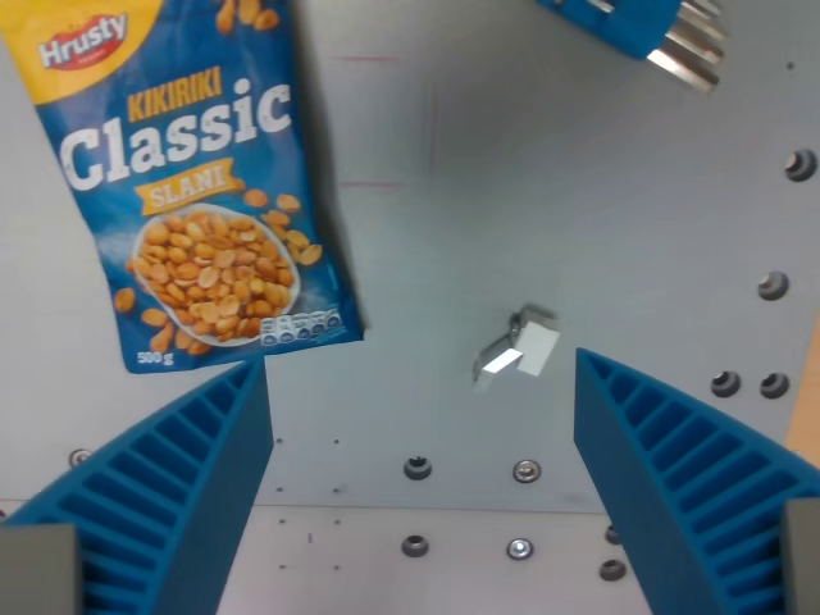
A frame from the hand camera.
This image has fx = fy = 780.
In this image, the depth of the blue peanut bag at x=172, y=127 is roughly 37.5 cm.
